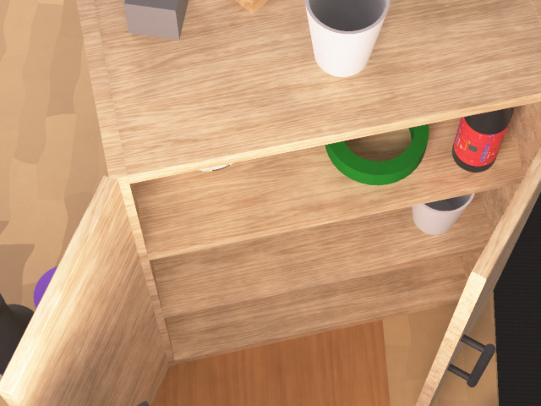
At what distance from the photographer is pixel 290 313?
1.54 m

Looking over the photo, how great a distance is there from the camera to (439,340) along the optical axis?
1.54m

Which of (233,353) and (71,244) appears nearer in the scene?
(71,244)

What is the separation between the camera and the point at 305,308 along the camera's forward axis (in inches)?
60.68

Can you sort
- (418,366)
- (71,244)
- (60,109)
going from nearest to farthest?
1. (71,244)
2. (418,366)
3. (60,109)

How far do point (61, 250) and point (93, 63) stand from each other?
57.4cm

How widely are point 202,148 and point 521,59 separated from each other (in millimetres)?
301

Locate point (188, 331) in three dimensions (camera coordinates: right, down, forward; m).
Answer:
(-0.107, 0.166, 1.528)

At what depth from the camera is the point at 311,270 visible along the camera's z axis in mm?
1370

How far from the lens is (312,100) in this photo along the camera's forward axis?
1.05 meters

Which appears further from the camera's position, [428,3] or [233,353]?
[233,353]

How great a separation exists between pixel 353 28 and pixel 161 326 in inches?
18.98

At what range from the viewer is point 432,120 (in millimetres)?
1056

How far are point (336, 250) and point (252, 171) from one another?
0.672 feet

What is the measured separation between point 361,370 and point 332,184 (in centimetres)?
38.9

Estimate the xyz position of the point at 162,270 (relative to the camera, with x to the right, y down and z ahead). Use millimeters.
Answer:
(-125, 78, 1371)

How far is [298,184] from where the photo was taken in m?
1.22

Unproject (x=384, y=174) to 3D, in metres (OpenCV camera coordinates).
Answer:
(0.115, -0.029, 1.195)

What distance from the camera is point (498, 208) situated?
1343 mm

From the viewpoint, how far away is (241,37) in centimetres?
108.0

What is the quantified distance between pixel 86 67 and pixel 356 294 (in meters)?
0.52

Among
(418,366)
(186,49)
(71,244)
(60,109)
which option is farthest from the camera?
(60,109)
